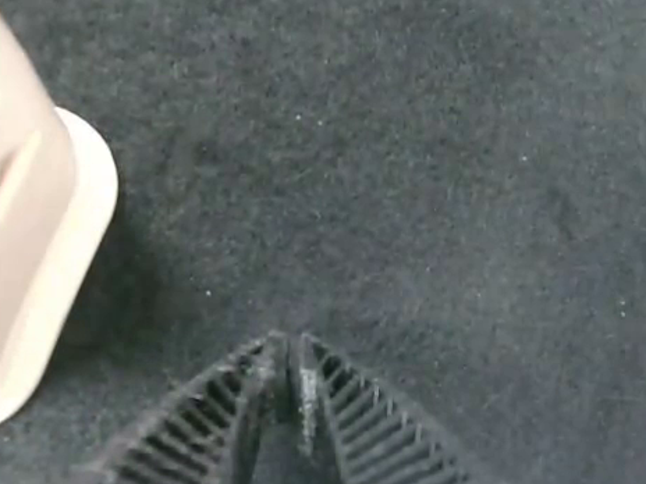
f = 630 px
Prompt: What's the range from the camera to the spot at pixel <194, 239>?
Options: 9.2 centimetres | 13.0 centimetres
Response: 13.0 centimetres

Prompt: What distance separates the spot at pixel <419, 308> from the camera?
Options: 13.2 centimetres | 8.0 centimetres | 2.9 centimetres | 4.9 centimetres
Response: 13.2 centimetres

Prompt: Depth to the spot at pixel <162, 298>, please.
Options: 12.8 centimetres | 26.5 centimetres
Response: 12.8 centimetres

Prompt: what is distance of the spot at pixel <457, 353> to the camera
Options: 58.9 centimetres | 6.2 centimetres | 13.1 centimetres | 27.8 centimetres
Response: 13.1 centimetres

